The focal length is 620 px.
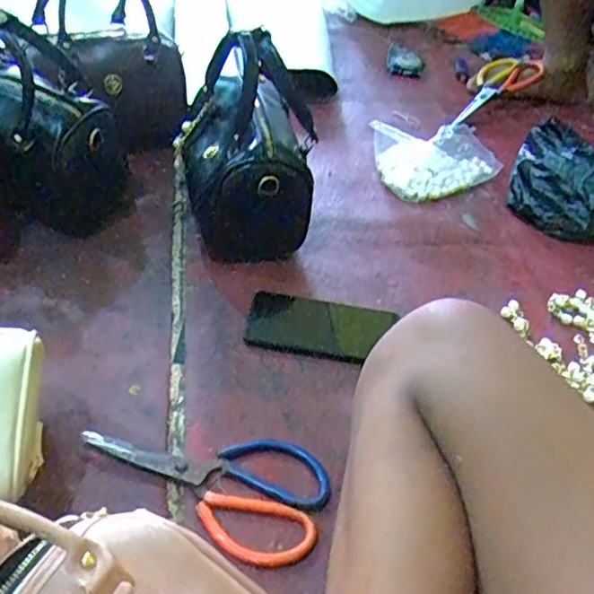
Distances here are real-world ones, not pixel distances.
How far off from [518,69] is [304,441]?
3.028 ft

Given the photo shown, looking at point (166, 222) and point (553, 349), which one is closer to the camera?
point (553, 349)

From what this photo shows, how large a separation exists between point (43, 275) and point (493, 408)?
0.521 meters

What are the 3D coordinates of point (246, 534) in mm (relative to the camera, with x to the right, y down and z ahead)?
(-42, 197, 515)

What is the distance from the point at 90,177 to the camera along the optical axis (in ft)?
2.417

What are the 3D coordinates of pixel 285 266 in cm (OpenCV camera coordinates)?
(-1.4, -3.7, 75.6)

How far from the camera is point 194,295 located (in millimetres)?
712

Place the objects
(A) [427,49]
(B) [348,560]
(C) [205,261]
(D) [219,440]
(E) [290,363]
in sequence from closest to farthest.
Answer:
(B) [348,560]
(D) [219,440]
(E) [290,363]
(C) [205,261]
(A) [427,49]

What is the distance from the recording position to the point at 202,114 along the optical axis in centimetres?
81.0

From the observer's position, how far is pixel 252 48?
691 millimetres

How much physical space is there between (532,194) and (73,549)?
2.637 feet

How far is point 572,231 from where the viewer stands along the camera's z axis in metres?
0.899

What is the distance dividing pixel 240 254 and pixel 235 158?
11.4 centimetres

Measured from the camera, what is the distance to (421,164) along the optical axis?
0.943 m

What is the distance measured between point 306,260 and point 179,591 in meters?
0.491

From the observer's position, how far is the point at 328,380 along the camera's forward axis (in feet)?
2.111

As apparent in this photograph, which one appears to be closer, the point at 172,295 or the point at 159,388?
the point at 159,388

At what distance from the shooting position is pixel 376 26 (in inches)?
52.90

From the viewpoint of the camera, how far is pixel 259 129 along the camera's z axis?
28.45 inches

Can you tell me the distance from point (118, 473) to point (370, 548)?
0.812 feet

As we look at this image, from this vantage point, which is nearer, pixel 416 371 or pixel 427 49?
pixel 416 371

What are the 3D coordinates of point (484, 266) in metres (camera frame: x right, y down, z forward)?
(0.245, -0.041, 0.813)

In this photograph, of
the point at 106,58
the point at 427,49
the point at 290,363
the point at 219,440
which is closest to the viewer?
the point at 219,440
